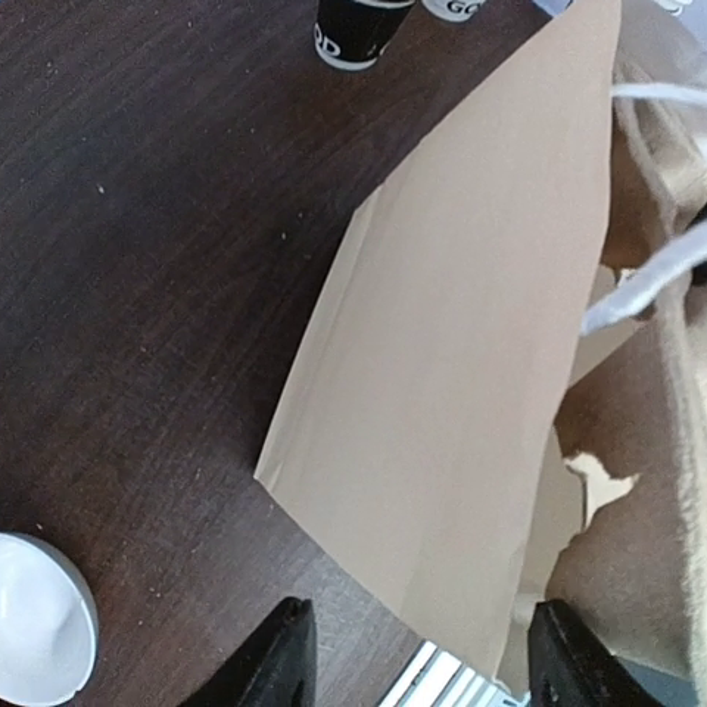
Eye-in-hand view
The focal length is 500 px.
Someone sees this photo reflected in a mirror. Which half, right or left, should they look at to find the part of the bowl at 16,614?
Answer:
Right.
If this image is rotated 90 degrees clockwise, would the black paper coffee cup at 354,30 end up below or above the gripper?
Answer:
Above.
